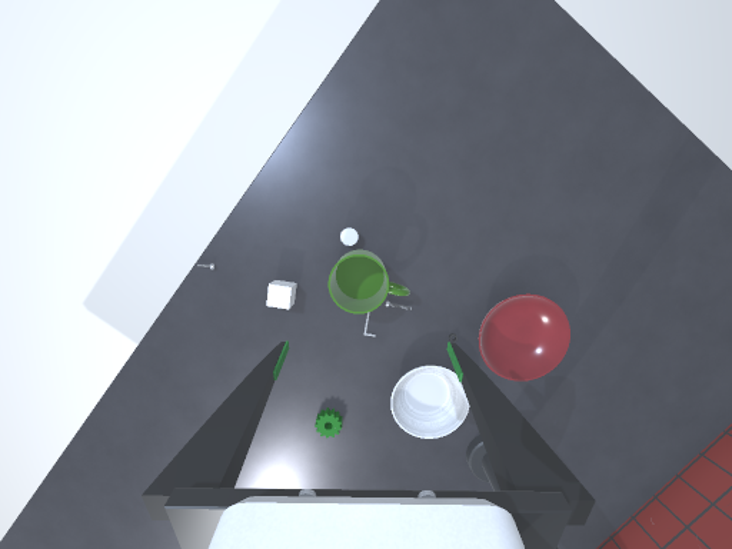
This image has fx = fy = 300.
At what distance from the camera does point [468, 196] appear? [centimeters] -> 49.3 cm.
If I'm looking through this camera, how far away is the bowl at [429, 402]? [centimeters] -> 54.7 cm.
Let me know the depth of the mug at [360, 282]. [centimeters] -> 51.2 cm.
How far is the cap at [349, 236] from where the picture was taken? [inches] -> 18.9 in.
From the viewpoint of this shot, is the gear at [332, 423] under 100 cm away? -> Yes.
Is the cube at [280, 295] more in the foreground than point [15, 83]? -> Yes.
